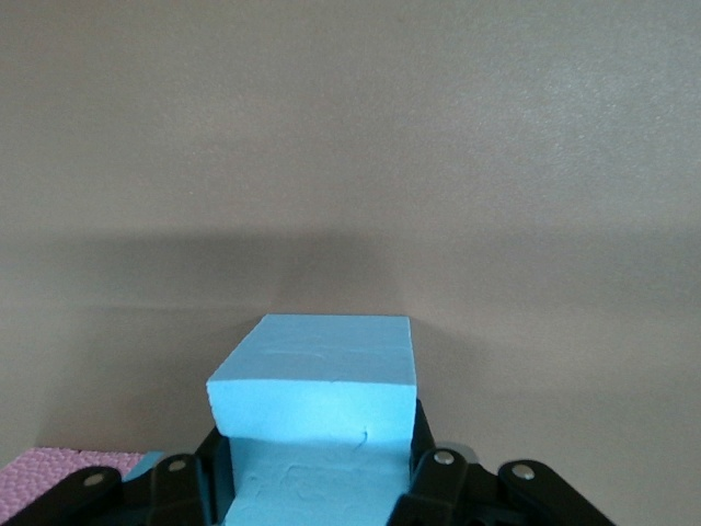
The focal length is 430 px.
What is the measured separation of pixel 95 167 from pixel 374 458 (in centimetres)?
15.9

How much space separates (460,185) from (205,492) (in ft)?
0.432

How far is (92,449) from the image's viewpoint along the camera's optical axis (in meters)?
0.202

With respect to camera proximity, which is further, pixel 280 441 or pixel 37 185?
pixel 37 185

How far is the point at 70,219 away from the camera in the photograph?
0.182m

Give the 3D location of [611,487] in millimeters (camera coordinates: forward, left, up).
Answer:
(180, -111, -95)

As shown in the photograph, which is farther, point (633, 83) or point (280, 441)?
point (633, 83)

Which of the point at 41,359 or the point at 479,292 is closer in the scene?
the point at 479,292

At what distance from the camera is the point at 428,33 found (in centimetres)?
15.6

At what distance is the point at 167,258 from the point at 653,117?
7.78 inches

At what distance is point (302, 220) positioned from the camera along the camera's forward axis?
17.2 cm

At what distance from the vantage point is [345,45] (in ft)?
0.521

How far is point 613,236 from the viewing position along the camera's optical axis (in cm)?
16.2

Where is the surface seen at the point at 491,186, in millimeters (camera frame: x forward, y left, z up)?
(163, -53, 30)

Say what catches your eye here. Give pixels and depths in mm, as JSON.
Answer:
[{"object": "light blue block", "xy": [312, 421], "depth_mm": 122}]

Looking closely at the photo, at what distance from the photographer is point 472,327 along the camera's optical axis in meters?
0.173

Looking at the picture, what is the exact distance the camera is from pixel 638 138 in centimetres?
15.5

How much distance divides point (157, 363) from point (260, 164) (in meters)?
0.101
